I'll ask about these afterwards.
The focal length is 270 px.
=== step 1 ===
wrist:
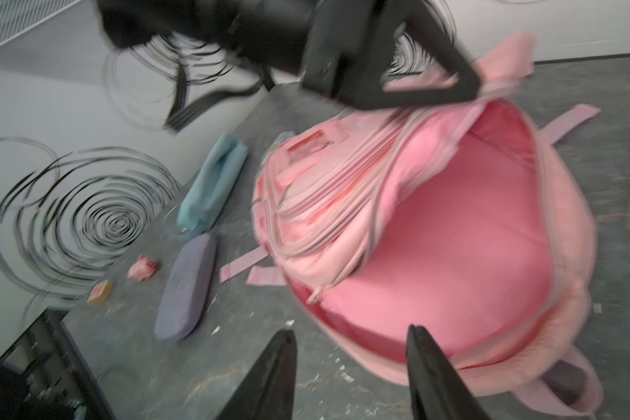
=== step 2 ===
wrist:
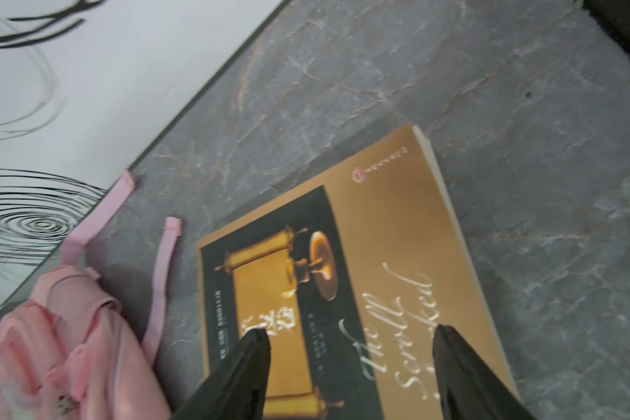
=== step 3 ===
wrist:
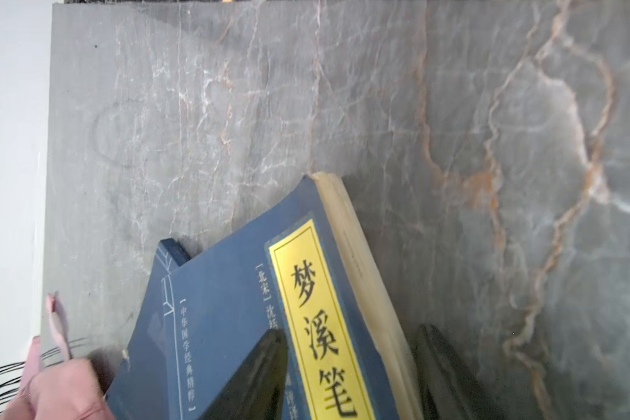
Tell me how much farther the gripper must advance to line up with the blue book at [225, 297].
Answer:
1.2 inches.
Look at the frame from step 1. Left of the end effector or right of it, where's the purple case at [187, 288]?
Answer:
Left.
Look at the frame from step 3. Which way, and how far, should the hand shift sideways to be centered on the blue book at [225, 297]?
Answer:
Left: 2.2 inches.
